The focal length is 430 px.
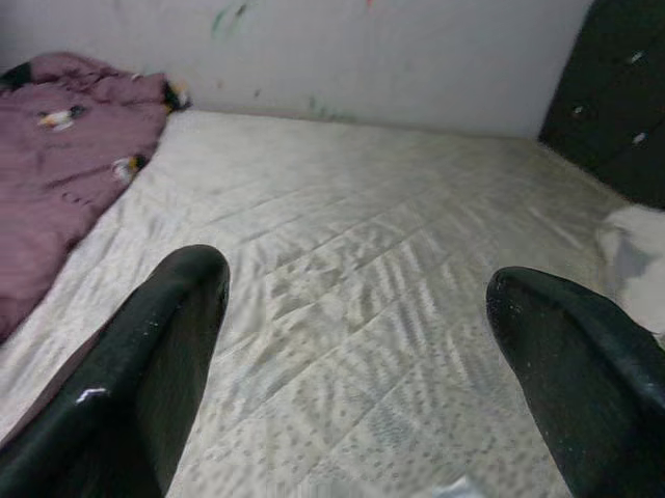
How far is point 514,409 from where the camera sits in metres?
0.53

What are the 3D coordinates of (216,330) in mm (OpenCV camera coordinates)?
(-29, 20, 102)

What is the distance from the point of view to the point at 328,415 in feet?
1.61

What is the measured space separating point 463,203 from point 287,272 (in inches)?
20.47

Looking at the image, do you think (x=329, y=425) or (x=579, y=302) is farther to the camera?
(x=329, y=425)

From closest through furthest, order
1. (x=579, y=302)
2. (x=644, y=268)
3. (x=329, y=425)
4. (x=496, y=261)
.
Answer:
(x=579, y=302), (x=329, y=425), (x=644, y=268), (x=496, y=261)

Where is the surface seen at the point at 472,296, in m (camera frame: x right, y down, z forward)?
(0.233, 0.083, 0.719)

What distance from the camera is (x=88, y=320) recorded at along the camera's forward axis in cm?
56.7

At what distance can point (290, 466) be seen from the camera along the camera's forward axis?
17.21 inches

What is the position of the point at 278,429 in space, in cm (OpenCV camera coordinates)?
(-6.3, 20.3, 47.0)

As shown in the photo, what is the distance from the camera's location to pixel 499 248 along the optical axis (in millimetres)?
865

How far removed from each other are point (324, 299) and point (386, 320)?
10.1cm

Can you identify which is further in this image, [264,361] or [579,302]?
[264,361]

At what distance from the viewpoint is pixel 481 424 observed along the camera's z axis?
1.662 feet

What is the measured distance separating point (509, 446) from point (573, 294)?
19.43 inches

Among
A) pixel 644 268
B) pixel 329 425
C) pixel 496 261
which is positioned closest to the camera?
pixel 329 425

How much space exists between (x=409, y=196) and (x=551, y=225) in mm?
335

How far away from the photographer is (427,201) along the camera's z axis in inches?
39.47

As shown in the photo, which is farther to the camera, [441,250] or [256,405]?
[441,250]

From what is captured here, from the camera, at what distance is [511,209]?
1.03 meters

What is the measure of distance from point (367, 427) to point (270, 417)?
11.2 cm

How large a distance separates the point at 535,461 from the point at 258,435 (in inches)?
12.34

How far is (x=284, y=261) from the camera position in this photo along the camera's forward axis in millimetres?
733
